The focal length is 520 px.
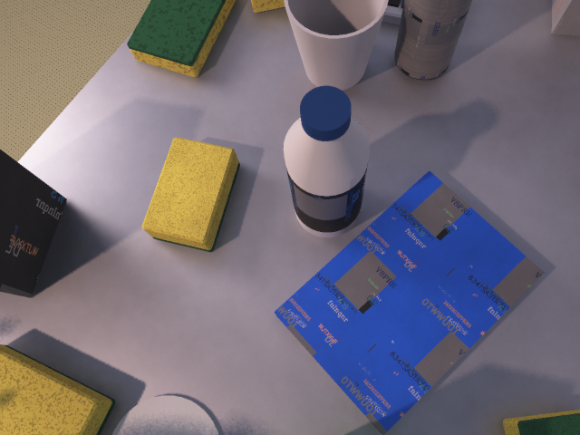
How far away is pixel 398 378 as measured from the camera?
38.7 cm

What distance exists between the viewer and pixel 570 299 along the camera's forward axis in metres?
0.417

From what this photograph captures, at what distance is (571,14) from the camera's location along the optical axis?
47.1 centimetres

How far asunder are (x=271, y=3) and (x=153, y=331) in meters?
0.335

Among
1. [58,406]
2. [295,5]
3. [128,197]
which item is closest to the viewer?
[58,406]

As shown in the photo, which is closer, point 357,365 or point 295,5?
point 357,365

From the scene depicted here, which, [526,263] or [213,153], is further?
[213,153]

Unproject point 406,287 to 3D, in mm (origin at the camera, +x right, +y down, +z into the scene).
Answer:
(91, 55, 408)

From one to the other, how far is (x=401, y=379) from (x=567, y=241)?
7.26 inches

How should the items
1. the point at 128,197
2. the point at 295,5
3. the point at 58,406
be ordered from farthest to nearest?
the point at 128,197, the point at 295,5, the point at 58,406

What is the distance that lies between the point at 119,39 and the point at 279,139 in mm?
1243

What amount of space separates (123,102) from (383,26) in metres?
0.267

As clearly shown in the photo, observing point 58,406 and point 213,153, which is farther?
point 213,153

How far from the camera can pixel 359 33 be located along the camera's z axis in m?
0.404

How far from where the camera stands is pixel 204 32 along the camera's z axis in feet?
1.637

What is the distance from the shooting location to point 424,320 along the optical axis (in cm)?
39.9

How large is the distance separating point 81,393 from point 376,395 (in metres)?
0.219

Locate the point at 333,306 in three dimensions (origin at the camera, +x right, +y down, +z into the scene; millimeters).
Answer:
(34, 70, 408)

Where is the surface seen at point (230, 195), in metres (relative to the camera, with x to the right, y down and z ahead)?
(-0.053, -0.020, 0.467)

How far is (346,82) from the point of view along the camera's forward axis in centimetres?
48.0

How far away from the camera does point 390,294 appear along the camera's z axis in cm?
40.8

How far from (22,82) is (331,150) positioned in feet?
4.833

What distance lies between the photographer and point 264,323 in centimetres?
42.9
